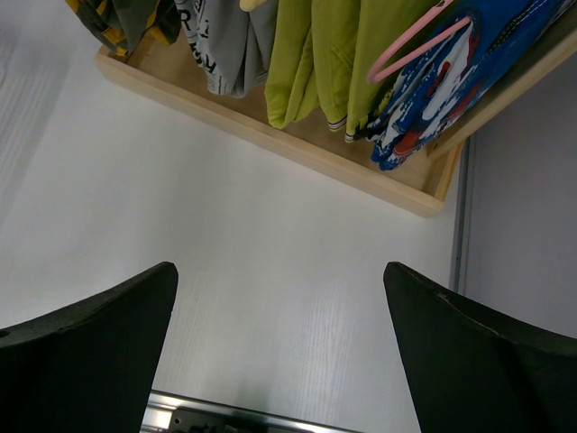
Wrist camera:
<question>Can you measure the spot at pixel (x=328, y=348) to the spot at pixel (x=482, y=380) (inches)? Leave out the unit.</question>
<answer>18</answer>
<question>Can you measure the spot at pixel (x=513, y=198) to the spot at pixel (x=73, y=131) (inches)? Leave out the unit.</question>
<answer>26</answer>
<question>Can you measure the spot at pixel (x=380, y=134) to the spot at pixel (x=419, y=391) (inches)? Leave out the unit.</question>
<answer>14</answer>
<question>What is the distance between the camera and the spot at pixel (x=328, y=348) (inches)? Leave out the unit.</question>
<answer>20</answer>
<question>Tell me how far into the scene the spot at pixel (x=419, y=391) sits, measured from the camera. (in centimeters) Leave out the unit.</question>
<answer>11</answer>
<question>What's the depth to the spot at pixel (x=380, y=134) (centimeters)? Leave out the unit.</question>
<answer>43</answer>
